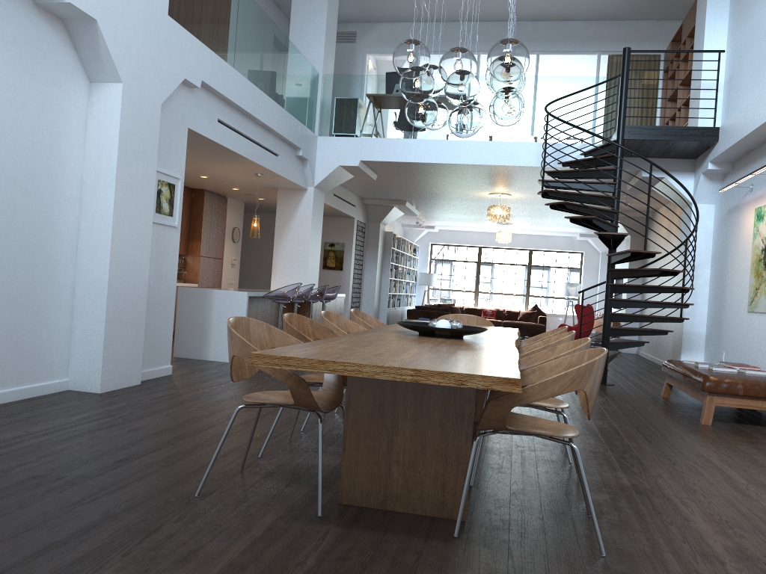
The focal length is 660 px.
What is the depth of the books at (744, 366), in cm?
691.5
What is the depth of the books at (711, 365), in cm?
694.3
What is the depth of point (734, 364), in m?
7.203
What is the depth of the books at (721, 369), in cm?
667.2
